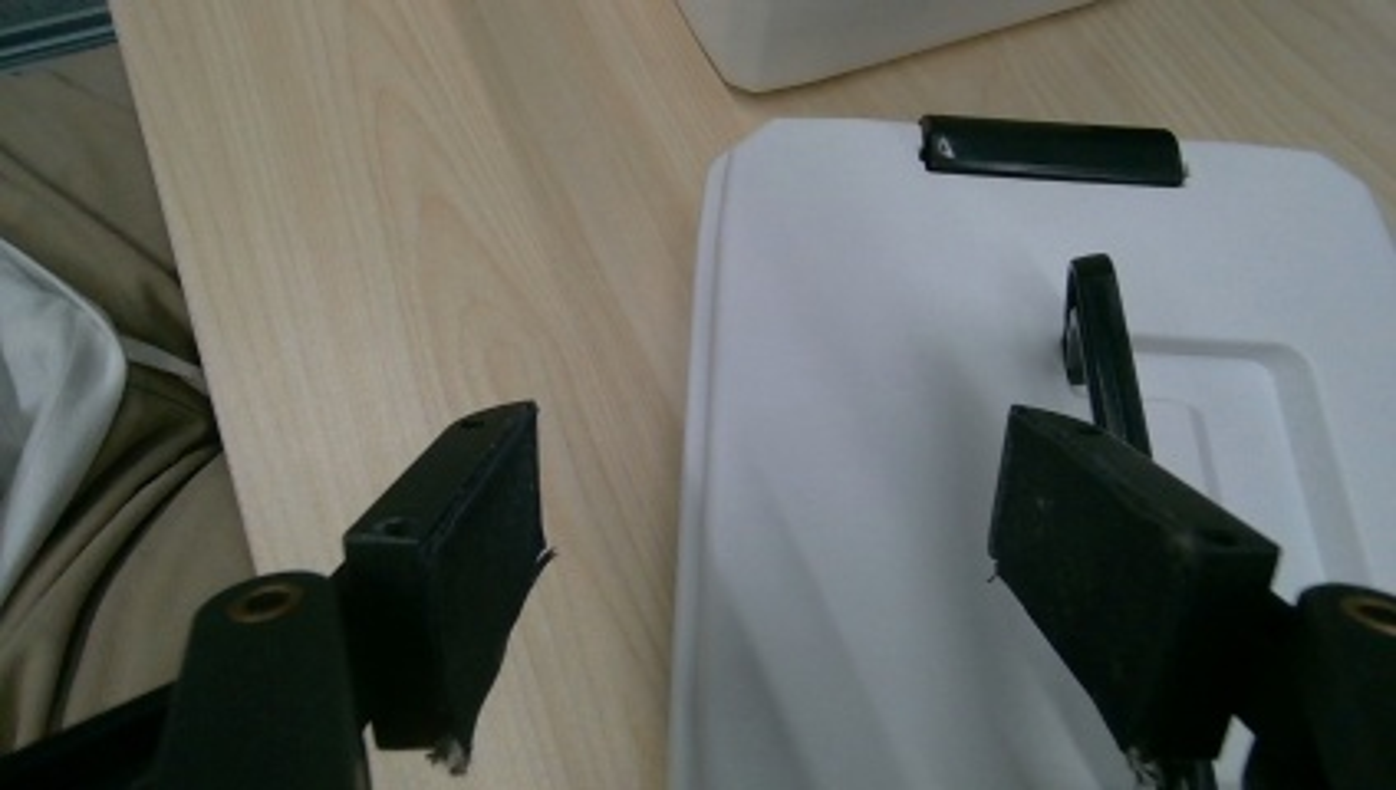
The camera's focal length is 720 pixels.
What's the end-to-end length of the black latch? 2.7 inches
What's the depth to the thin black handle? 4.9 inches
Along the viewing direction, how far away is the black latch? 7.4 inches
